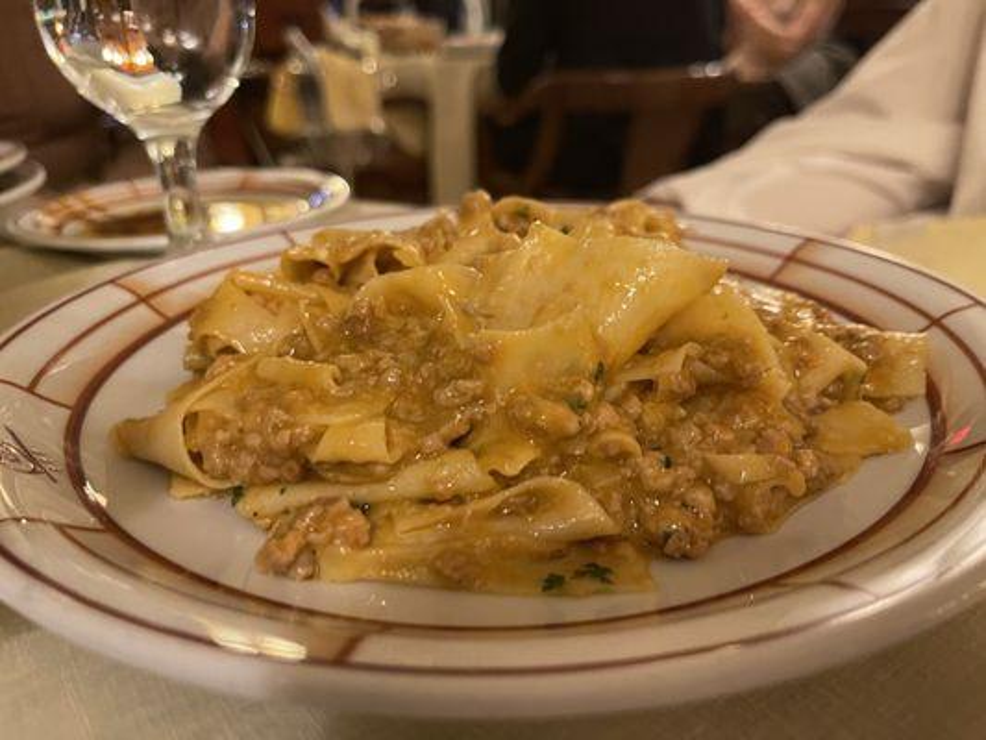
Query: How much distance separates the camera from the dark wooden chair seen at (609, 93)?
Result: 2.35 m.
